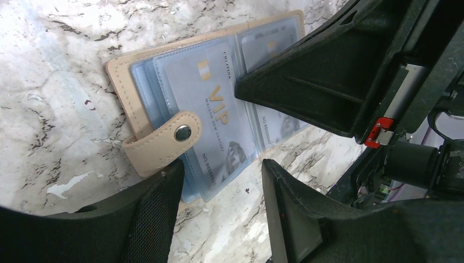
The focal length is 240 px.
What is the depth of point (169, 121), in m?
0.129
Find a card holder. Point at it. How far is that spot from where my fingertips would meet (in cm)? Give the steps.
Where the fingertips would meet: pixel (222, 164), depth ≈ 14.9 cm
Card holder: pixel (173, 79), depth ≈ 14.1 cm
Ahead = object depth - fingertip depth = 14.1 - 14.9 = -0.8 cm
Right of the fingertips ≈ -2.9 cm
Down from the fingertips ≈ -5.1 cm
Total distance = √(ahead² + right² + down²) = √((-0.8)² + (-2.9)² + (-5.1)²) = 5.9 cm
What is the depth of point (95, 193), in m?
0.129
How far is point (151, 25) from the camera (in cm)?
13.1
